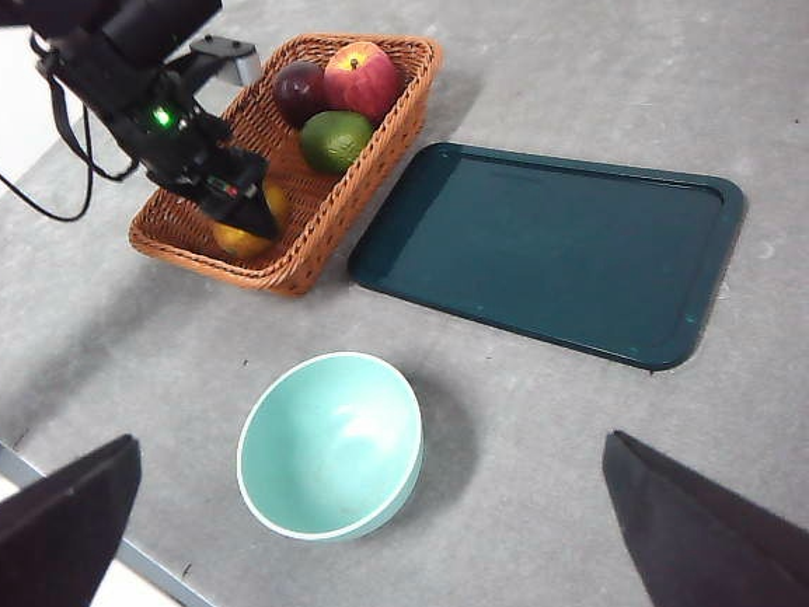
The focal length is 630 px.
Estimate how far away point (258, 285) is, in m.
0.47
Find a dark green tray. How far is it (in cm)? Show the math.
Pixel: (550, 251)
Endpoints: (392, 192), (718, 284)
Span in pixels = sqrt((718 - 392)**2 + (284 - 192)**2) = 339 px
Physical span ~ 26.7 cm
Distance from the camera = focal length * physical span / span in pixels = 630 * 26.7 / 339 = 49.6 cm
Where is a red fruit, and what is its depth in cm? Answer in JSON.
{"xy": [361, 80], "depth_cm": 55.4}
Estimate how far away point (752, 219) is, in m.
0.44
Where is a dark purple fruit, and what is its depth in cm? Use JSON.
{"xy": [300, 91], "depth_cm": 59.3}
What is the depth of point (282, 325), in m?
0.52
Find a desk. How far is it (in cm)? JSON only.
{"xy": [781, 93], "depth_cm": 49.0}
